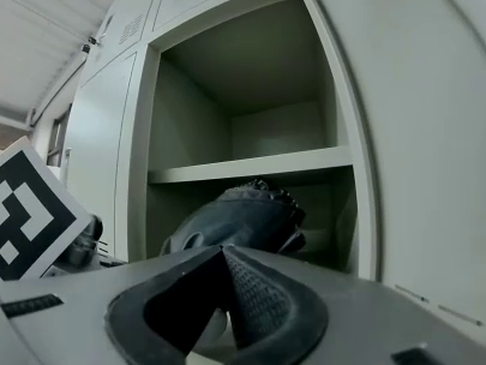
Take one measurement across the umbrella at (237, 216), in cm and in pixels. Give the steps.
Real size ≈ 11.6 cm
Edge pixels: (188, 216), (304, 216)
Apparent size = 304 - 188 = 116 px
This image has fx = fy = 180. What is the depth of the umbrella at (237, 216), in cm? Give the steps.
Distance = focal length * real size / apparent size = 180 * 11.6 / 116 = 18.0 cm
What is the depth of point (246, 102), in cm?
53.8
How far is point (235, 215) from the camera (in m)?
0.159
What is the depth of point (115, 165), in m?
0.240
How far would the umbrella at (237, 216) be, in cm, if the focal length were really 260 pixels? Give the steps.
Distance = focal length * real size / apparent size = 260 * 11.6 / 116 = 26.0 cm
